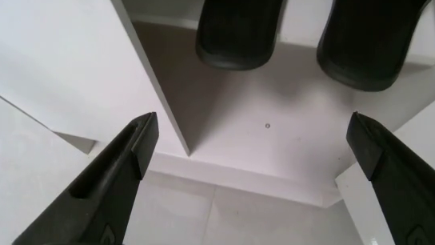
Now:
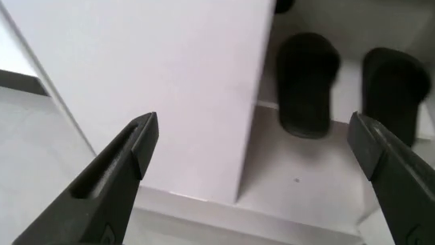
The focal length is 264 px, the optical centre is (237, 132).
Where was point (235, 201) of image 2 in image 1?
[189, 153]
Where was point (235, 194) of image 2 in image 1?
[184, 144]
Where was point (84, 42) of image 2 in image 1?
out of view
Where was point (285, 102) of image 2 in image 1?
[208, 16]
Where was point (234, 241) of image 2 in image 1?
[205, 193]
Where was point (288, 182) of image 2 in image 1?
[256, 129]
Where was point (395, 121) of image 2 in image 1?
[375, 37]
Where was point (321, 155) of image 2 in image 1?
[301, 94]
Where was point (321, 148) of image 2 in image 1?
[303, 85]
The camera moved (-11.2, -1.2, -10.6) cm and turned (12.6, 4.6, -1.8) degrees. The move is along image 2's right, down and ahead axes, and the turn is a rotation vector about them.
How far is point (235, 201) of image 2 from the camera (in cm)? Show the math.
In image 1: (189, 153)
Lens distortion: small
Corrected for the turn = (189, 153) rotated by (-12.6, -4.6, 1.8) degrees = (162, 212)
Shift in x = 162 − 235 = -73 px
Pixels from centre = 162 − 237 = -75 px
Depth = (focal length × move right − pixels from centre × move ahead) / shift = (264 × (-11.2) − (-75) × (-10.6)) / (-73) = (-2956.8 − 795) / (-73) = -3751.8 / (-73) = 51.4 cm
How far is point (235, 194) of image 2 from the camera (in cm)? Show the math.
In image 1: (184, 144)
Lens distortion: small
Corrected for the turn = (184, 144) rotated by (-12.6, -4.6, 1.8) degrees = (158, 202)
Shift in x = 158 − 235 = -77 px
Pixels from centre = 158 − 237 = -79 px
Depth = (focal length × move right − pixels from centre × move ahead) / shift = (264 × (-11.2) − (-79) × (-10.6)) / (-77) = (-2956.8 − 837.4) / (-77) = -3794.2 / (-77) = 49.3 cm
